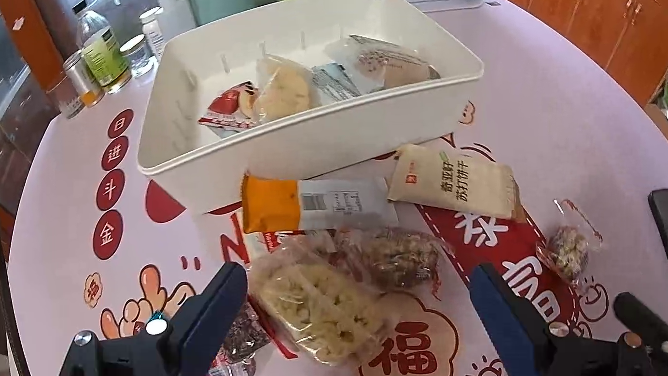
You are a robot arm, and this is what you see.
Q: Figure out the length of the orange-and-white packet near 272,205.
A: 4.7 inches
Q: How wide is the orange-and-white packet near 272,205 where the fingers would close on it?
A: 1.5 inches
Q: What is the distance between the camera and the white bin?
A: 7.9 inches
